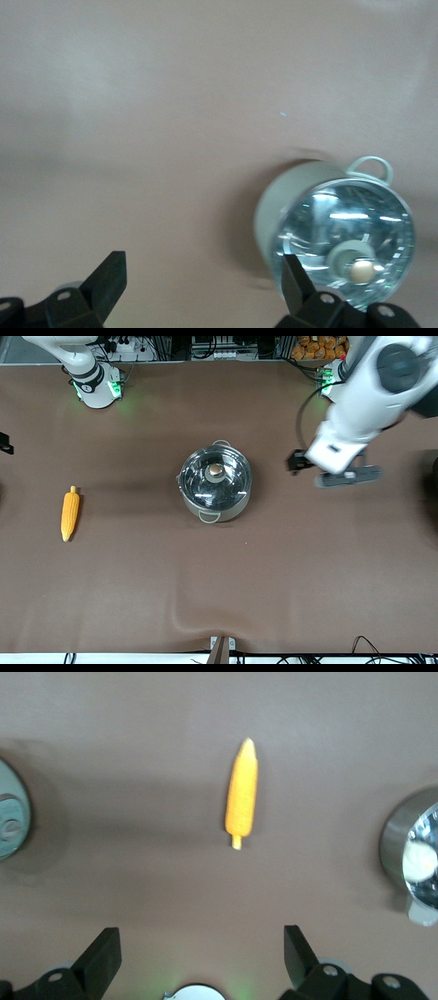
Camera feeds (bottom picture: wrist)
Does the robot need to move its hand up or down, as its camera sees things, to point at the corn @ x=242, y=793? Answer: Up, as the camera sees it.
Where's the corn @ x=242, y=793 relative to the claw, left or right? Answer: Right, judging by the image.
Along the direction of approach, how far does the corn @ x=242, y=793 lie ahead of the tips? A rough figure will do. Answer: 365 mm.
